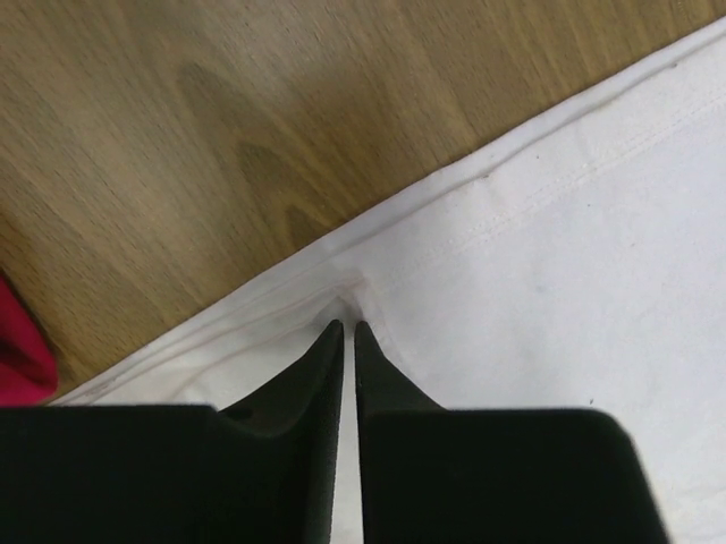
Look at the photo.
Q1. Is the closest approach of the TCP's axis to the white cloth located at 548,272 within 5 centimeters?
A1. No

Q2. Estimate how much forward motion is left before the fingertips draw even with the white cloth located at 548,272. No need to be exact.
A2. 2 centimeters

